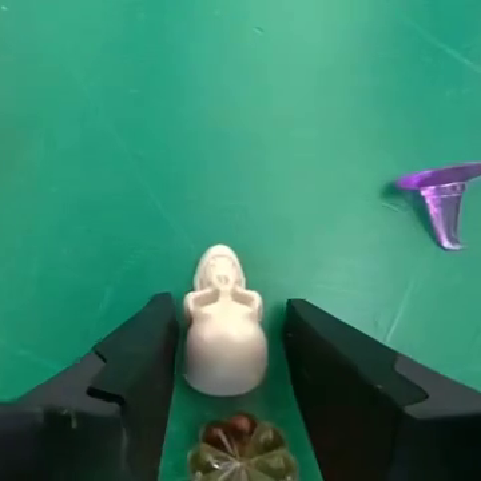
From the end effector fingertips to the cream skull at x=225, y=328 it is 1.9 centimeters.
